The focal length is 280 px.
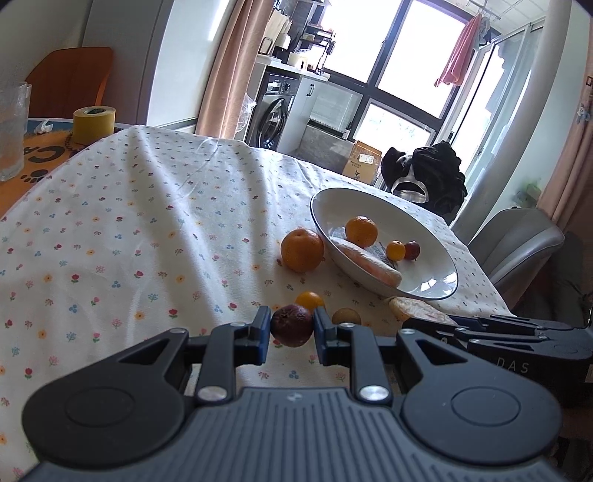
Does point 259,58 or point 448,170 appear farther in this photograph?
point 259,58

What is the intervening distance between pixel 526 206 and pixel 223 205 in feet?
4.737

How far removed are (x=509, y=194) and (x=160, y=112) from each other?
62.45 inches

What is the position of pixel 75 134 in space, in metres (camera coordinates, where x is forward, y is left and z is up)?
(0.321, 0.361, 0.189)

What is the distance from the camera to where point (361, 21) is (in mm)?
2035

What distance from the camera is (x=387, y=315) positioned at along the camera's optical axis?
26.3cm

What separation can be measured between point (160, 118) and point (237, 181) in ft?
2.437

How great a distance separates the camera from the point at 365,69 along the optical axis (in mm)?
2303

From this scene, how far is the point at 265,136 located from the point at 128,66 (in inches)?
47.30

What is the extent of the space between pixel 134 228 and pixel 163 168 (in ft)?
0.435

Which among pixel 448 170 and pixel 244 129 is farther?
pixel 244 129

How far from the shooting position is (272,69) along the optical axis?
1.413 metres

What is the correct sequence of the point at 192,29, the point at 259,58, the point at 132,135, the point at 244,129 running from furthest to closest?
the point at 244,129, the point at 259,58, the point at 192,29, the point at 132,135

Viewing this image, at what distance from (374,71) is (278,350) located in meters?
2.869

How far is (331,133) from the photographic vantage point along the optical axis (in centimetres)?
273.3

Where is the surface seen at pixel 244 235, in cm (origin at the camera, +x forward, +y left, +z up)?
(28.7, 5.2, 1.3)

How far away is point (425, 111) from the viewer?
2283 mm

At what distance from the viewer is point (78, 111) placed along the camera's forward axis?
1.045 ft

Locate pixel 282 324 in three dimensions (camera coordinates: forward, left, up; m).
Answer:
(0.130, 0.005, -0.037)

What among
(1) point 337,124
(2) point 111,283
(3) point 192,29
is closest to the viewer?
(2) point 111,283

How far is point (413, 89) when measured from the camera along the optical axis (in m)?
2.213

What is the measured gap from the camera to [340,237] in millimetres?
330
